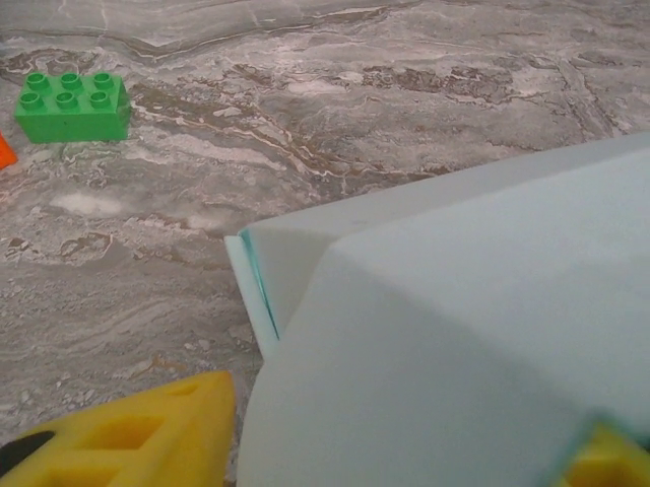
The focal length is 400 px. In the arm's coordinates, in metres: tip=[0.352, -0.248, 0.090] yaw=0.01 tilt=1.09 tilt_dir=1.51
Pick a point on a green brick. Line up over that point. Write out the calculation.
Green brick: pixel (72, 105)
Spot straight below the gripper: (308, 447)
Gap right in the image ≈ -0.131 m
Gap up in the image ≈ 0.151 m
Image right, in the arm's axes = (cos(yaw), sin(yaw)) = (cos(0.01), sin(0.01)) = (1.000, 0.010)
Image up, in the arm's axes = (-sin(yaw), cos(yaw)) = (-0.010, 1.000)
Move = gap right · image right + gap up · image up = -0.131 · (1.000, 0.010) + 0.151 · (-0.010, 1.000) = (-0.133, 0.150) m
Goal = tip + move = (0.352, -0.248) + (-0.133, 0.150) = (0.219, -0.098) m
Length of the move = √((-0.133)² + 0.150²) = 0.200 m
Lined up before moving (within 0.02 m)? 0.200 ≥ 0.02, so no
